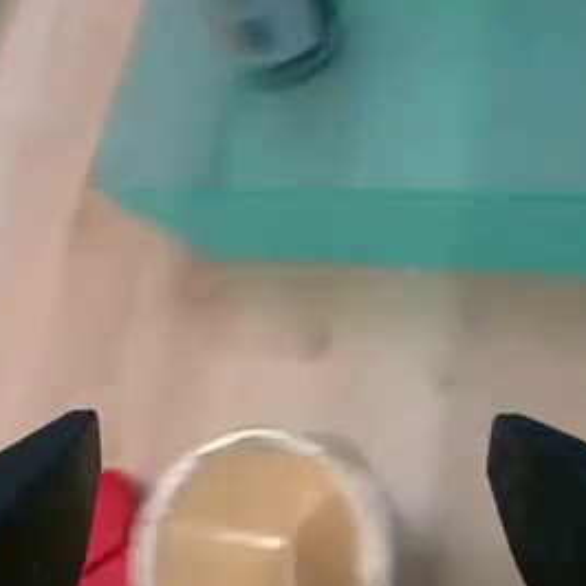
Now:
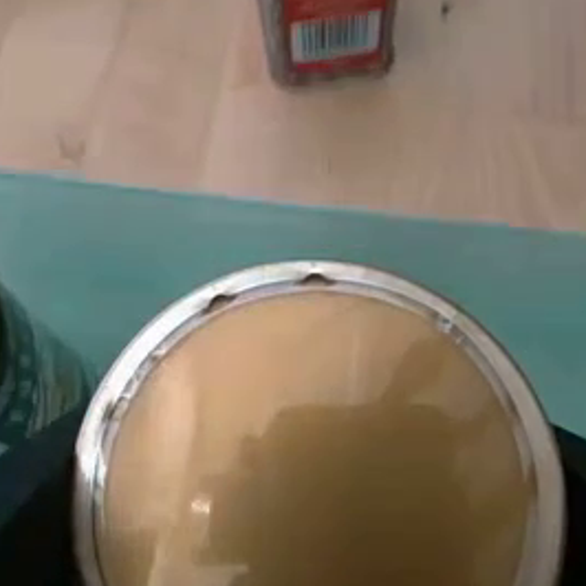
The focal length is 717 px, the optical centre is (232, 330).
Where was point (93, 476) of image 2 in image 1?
moved
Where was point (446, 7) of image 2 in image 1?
out of view
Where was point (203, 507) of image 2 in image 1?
out of view
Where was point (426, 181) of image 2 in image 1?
out of view
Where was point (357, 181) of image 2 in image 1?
out of view
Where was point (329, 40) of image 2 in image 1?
out of view
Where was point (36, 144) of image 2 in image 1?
out of view
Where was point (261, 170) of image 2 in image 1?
out of view
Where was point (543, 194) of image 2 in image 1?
out of view
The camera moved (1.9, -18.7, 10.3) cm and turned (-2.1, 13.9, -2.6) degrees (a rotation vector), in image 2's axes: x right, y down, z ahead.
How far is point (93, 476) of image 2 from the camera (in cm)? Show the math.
Match in image 1: it moved, so can't triangulate
Depth by eye ≈ 8.6 cm
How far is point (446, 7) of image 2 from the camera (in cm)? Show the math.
Match in image 1: out of view, so can't triangulate
Depth by eye ≈ 27.7 cm
